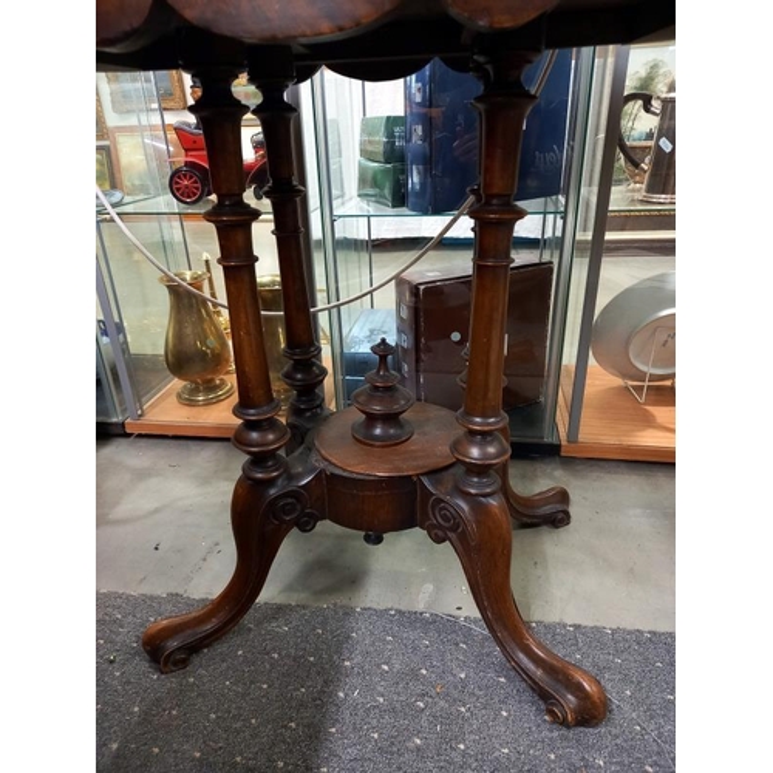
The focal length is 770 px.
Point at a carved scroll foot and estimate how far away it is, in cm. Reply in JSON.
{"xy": [497, 597], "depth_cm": 95.1}
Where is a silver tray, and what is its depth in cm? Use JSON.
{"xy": [639, 331], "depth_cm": 137.9}
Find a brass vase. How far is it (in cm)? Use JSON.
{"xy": [195, 342], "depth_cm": 150.7}
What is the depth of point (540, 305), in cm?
135.6
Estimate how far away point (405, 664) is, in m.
1.016
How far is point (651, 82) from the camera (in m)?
1.236
